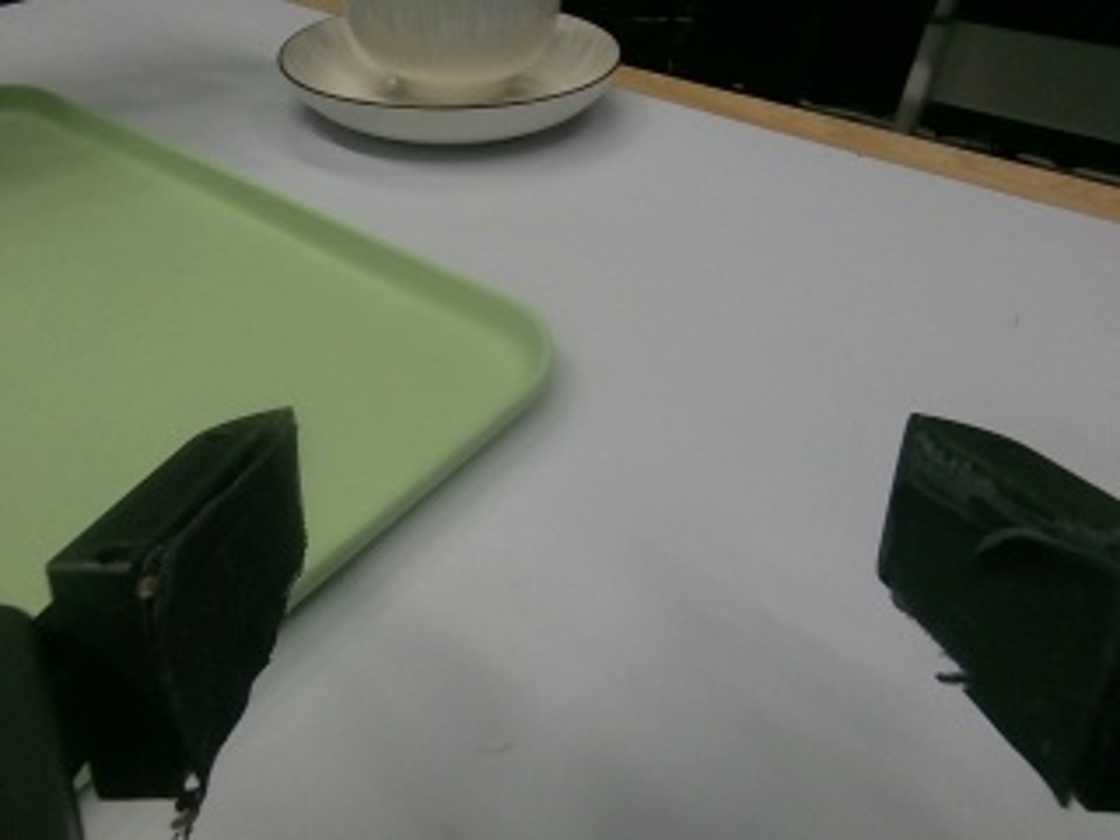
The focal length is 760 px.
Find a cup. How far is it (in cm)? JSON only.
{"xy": [453, 43], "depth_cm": 36.1}
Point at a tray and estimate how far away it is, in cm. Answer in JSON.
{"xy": [61, 299], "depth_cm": 27.9}
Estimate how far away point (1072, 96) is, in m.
1.459
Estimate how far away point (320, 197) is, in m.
0.346
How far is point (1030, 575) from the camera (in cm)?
7.0
